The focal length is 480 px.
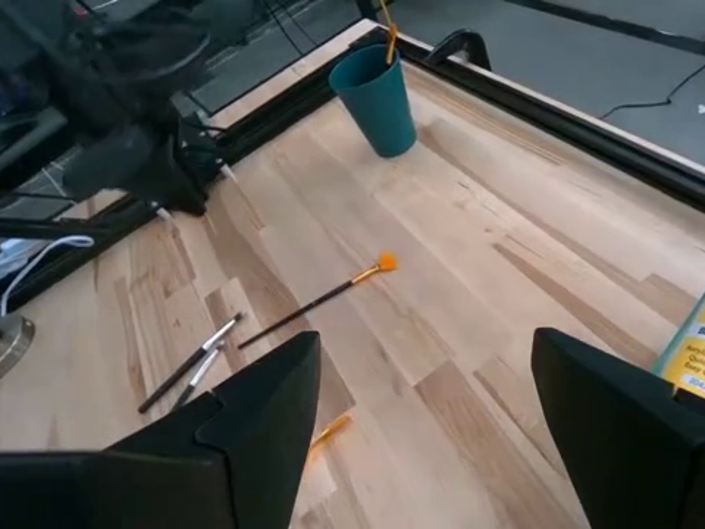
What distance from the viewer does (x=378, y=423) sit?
0.372 m

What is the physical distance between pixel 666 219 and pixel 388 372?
265 mm

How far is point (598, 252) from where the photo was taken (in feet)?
1.258

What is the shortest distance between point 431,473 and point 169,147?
307 millimetres

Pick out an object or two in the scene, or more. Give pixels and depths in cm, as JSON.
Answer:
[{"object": "dark teal cup", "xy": [379, 90], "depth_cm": 49.9}]

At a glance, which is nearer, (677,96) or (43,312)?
(43,312)

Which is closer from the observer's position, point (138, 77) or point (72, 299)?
point (138, 77)

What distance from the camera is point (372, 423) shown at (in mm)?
374

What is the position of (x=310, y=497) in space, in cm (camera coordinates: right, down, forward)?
(-3.0, 17.4, 35.8)

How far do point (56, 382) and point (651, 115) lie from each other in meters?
1.854

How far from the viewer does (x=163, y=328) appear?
0.546 meters

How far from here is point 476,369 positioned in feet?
1.199

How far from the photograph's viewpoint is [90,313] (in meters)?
0.621

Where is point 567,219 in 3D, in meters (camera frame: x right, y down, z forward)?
(0.195, -0.040, 0.416)

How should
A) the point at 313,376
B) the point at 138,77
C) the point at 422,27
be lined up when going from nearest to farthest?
the point at 313,376 → the point at 138,77 → the point at 422,27

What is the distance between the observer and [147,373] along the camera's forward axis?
51.1 cm

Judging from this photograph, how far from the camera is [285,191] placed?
618 millimetres

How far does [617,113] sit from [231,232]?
1.617 m
